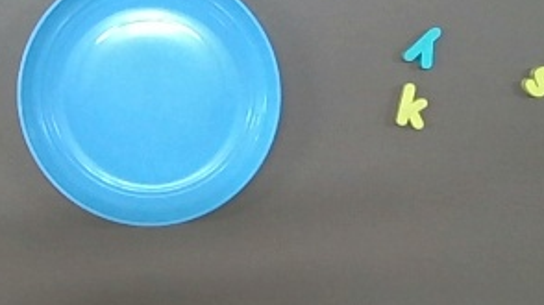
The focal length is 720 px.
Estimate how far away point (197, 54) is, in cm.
55.2
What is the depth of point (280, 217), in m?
0.57
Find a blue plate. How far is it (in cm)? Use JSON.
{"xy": [147, 78], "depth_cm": 55.5}
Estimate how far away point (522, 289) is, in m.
0.58
